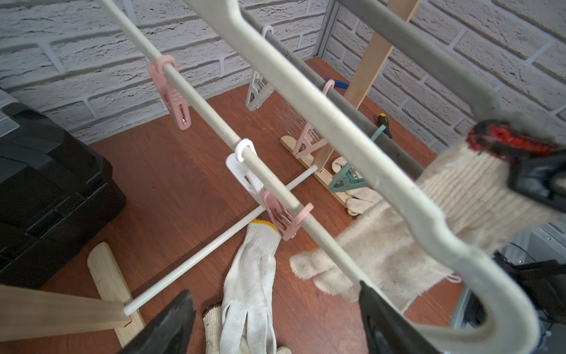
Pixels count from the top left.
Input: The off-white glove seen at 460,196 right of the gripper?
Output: Yes
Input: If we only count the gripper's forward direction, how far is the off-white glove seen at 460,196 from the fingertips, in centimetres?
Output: Depth-wise, along the approach, the off-white glove seen at 460,196 lies in front of the fingers by 3.2 cm.
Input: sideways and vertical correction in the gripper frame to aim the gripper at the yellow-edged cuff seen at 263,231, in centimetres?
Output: Aligning the claw with the yellow-edged cuff seen at 263,231 in the end effector's frame takes 2.9 cm to the left and 15.6 cm down.
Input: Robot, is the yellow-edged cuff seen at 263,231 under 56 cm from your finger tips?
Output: Yes
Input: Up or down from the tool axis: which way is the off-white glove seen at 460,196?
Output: In gripper coordinates, the vertical direction toward the off-white glove seen at 460,196 is up.
